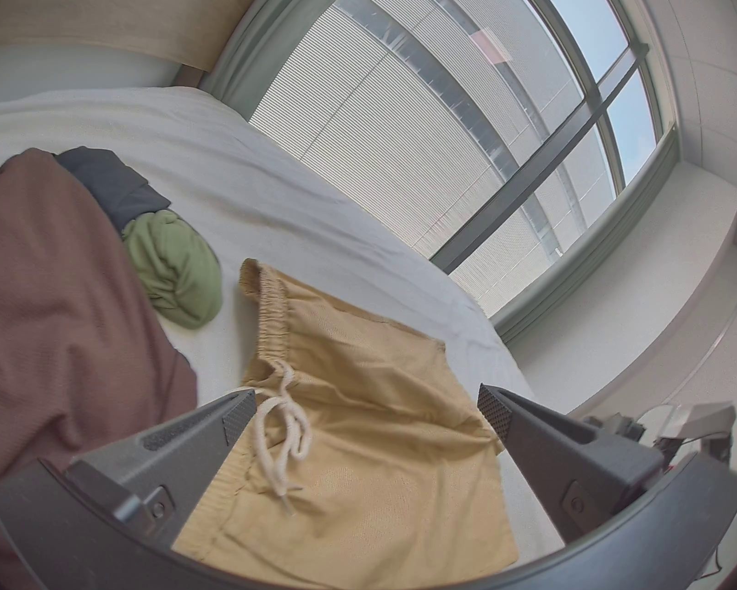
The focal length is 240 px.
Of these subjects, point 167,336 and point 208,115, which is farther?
point 208,115

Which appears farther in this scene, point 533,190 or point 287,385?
point 533,190

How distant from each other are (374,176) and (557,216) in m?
1.33

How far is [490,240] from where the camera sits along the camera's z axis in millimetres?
1397

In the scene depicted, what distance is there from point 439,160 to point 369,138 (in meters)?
0.40

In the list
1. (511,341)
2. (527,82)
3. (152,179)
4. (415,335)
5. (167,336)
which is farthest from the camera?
(511,341)

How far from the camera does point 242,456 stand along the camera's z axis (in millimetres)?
147

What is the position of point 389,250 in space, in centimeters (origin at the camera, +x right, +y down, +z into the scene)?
(8.1, -16.9, 88.7)

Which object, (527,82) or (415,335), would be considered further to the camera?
(527,82)

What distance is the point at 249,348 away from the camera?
0.23 metres

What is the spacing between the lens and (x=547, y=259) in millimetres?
1564

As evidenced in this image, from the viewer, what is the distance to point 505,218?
1.27 meters

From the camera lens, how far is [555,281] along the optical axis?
1548mm

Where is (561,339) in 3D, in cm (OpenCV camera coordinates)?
(157.2, 39.0, 162.0)

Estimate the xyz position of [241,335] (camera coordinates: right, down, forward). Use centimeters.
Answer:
(-13.3, 4.5, 23.2)

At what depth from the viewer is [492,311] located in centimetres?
180.1

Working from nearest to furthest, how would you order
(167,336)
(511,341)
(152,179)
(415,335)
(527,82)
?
(167,336) < (152,179) < (415,335) < (527,82) < (511,341)

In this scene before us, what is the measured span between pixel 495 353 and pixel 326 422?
96.4 centimetres

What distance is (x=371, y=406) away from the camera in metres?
0.25

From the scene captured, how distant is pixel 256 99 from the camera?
74.1cm

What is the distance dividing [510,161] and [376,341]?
145.9 centimetres

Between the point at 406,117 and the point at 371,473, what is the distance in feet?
4.28

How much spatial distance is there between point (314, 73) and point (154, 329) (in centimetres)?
118.8
